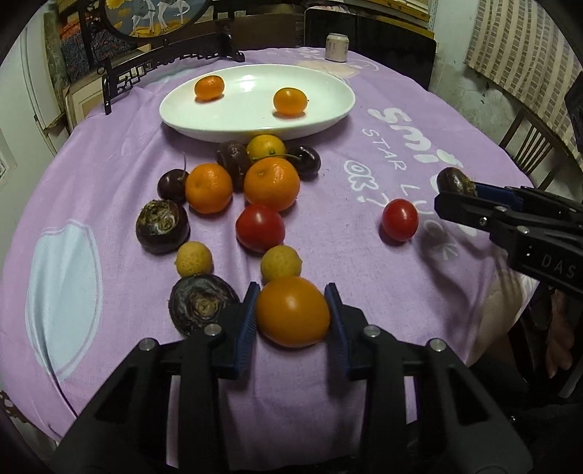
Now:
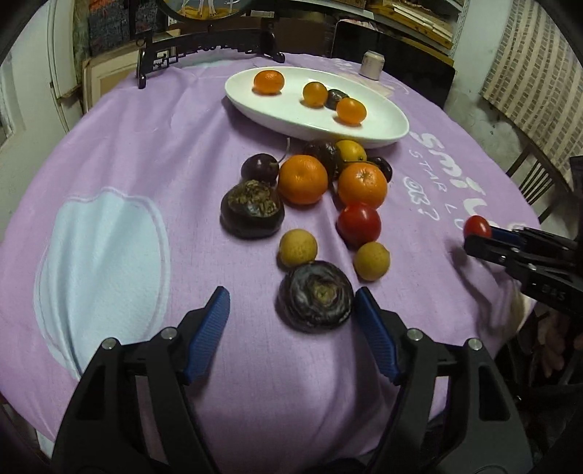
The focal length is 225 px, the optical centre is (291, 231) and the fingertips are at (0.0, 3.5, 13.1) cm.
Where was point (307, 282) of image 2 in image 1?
[189, 294]
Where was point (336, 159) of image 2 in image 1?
[238, 160]
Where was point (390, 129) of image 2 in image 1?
[330, 112]
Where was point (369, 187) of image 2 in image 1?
[268, 185]
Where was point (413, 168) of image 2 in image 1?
[363, 149]
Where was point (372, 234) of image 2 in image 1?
[272, 238]
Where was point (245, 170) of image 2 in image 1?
[158, 189]
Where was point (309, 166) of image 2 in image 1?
[207, 174]
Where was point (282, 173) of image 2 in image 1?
[185, 186]
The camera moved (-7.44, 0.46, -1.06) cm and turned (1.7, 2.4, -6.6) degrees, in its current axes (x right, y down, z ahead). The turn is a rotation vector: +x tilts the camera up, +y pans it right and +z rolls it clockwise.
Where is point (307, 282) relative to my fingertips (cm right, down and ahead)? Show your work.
In image 1: (189, 294)
Lens distortion: too large to triangulate
Depth by eye ~ 11.3 cm
Right of the camera = (x - centre x) * depth / focal length = (307 - 291) * 11.3 / 225 = 0.8 cm
Down from the camera = (y - centre y) * depth / focal length = (282 - 231) * 11.3 / 225 = 2.6 cm
Offset = (right, down, depth) - fingertips = (0.8, 2.6, 11.3) - (0.0, 3.5, 13.1) = (0.8, -0.9, -1.8) cm
Between the fingers? maybe
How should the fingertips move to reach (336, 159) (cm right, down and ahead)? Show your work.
In image 1: (238, 160)
Lens distortion: small
Corrected for the turn = (238, 160) rotated by (-1.7, -2.4, 6.6) degrees = (237, 160)
Shift in x = 237 - 336 = -99 px
Pixels from centre = 237 - 291 = -54 px
Depth = (focal length * move right - pixels from centre * move ahead) / shift = (225 * (-7.44) - (-54) * (-1.06)) / (-99) = (-1674 - 57.24) / (-99) = -1731.24 / (-99) = 17.5 cm
Right of the camera ~ 3.7 cm
Down from the camera ~ -5.9 cm
Offset = (right, down, depth) - fingertips = (3.7, -5.9, 17.5) - (0.0, 3.5, 13.1) = (3.7, -9.4, 4.4) cm
Between the fingers? no
